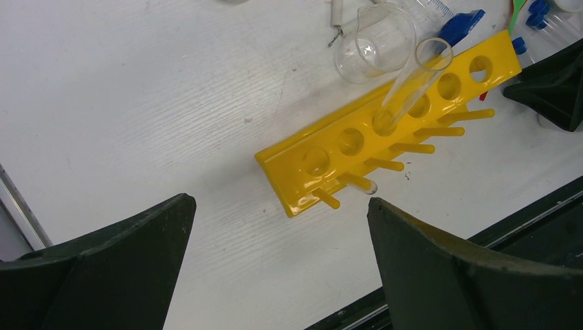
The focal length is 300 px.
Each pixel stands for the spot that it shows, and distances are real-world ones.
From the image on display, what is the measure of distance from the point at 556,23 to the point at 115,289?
49.9cm

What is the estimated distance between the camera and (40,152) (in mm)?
281

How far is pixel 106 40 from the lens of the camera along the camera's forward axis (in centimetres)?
28.0

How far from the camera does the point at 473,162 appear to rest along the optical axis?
355mm

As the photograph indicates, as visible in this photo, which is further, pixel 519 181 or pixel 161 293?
pixel 519 181

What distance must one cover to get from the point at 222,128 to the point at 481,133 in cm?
30.2

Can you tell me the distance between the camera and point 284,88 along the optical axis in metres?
0.31

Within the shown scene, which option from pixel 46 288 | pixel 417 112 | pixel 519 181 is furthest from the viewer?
pixel 519 181

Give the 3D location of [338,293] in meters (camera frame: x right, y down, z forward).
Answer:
(0.057, 0.146, 0.347)

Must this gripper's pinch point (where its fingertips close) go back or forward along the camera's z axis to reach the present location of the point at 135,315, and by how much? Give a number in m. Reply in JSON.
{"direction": "back", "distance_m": 0.054}

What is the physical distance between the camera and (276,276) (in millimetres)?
332

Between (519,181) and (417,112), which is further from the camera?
(519,181)

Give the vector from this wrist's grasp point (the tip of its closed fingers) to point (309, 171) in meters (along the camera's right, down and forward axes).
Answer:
(0.020, -0.015, 0.084)

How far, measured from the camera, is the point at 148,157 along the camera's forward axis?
0.30 m

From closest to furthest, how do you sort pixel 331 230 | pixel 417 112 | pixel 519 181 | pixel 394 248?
pixel 394 248
pixel 417 112
pixel 331 230
pixel 519 181

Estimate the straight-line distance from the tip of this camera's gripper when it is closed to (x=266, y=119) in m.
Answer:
0.18

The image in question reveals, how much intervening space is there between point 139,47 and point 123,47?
0.047 feet

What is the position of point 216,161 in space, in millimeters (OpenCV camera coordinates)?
(-75, -7, 308)

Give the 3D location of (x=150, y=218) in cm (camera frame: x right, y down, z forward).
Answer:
(-5.0, 1.8, 10.6)

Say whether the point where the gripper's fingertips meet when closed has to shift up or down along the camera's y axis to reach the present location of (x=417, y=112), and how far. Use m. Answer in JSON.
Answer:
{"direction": "up", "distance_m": 0.063}

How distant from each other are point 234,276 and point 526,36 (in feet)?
1.44

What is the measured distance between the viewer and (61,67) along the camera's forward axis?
0.28 m

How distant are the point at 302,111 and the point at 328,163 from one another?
0.10m

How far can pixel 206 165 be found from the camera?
12.08 inches

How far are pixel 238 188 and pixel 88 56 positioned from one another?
0.624ft

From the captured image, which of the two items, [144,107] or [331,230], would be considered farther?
[331,230]

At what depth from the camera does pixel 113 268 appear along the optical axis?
0.08m
